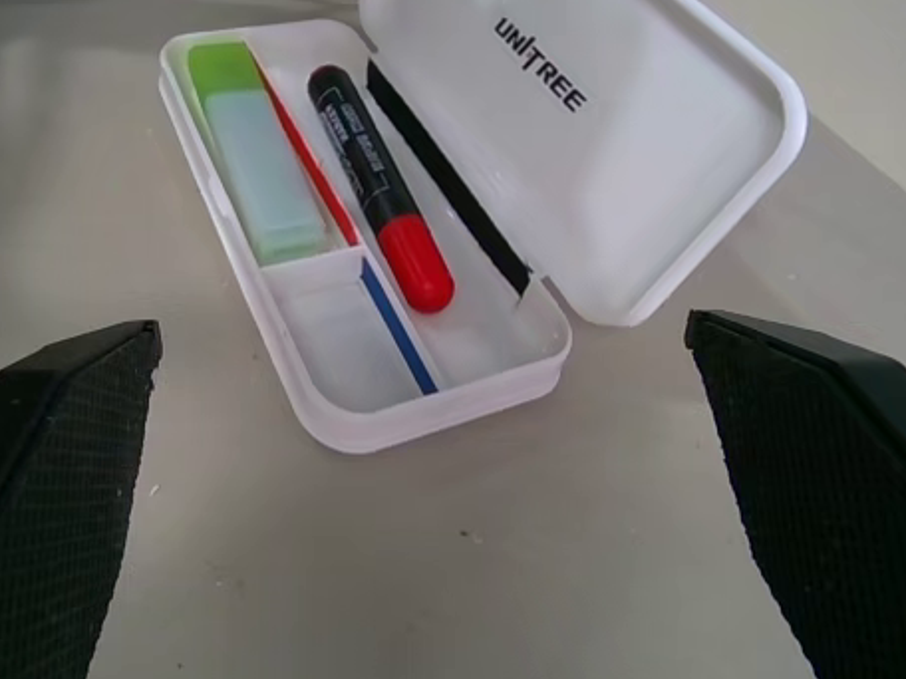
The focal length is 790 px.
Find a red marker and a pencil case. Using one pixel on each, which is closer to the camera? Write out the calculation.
Red marker: pixel (376, 189), depth ≈ 28.3 cm
Pencil case: pixel (646, 201), depth ≈ 24.1 cm
Comparison: 24.1 < 28.3
Closer: pencil case
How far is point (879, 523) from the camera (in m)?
0.066
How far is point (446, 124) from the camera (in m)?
0.316
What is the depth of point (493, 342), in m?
0.257
